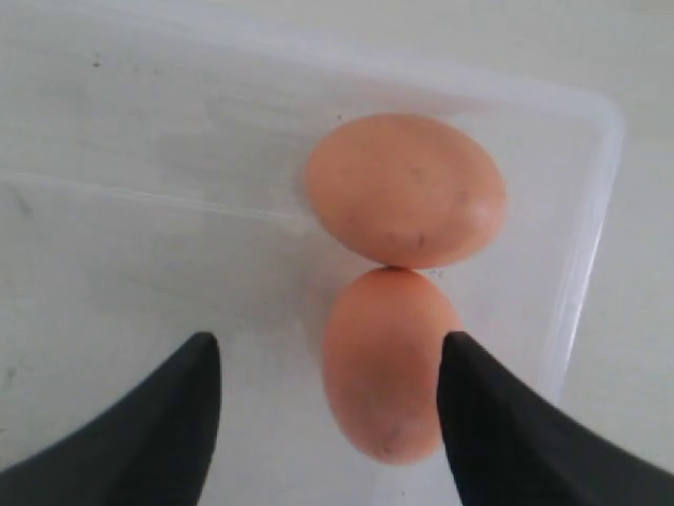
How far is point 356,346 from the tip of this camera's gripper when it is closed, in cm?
2.5

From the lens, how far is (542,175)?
181 mm

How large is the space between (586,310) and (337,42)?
130 mm

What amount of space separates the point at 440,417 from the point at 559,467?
50mm

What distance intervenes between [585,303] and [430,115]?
90 mm

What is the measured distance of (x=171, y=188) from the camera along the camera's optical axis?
16.4cm

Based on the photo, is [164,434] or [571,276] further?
[571,276]

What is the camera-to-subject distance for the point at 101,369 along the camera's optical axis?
0.166m

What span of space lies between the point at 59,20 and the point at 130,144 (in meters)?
0.040

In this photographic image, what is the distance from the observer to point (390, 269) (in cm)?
15.6

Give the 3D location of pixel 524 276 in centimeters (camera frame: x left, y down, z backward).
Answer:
(-6.7, 1.6, -18.5)

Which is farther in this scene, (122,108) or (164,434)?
(122,108)

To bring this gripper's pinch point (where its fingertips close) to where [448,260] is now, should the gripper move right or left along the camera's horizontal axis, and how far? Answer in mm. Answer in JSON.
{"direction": "right", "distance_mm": 32}

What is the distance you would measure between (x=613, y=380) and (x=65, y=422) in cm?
19.4

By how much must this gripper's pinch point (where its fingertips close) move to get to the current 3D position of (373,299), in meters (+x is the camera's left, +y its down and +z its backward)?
(-0.011, -0.013, -0.027)

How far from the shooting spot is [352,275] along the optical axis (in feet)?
0.580

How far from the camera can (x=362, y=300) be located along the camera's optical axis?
14.8cm

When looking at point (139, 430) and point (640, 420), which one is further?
point (640, 420)

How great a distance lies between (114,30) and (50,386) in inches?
4.38

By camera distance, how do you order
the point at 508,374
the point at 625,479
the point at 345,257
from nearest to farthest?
1. the point at 625,479
2. the point at 508,374
3. the point at 345,257

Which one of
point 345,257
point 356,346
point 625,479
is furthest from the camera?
point 345,257

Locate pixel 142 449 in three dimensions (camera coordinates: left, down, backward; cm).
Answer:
(2.7, 3.1, -7.4)

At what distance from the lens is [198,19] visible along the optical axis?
0.160m

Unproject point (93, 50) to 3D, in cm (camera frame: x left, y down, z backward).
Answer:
(7.2, -5.4, -15.6)

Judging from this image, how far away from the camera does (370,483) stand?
0.187m

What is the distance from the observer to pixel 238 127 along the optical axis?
165 mm

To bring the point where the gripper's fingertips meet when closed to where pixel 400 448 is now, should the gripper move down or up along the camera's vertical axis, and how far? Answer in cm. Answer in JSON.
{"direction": "down", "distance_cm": 2.7}
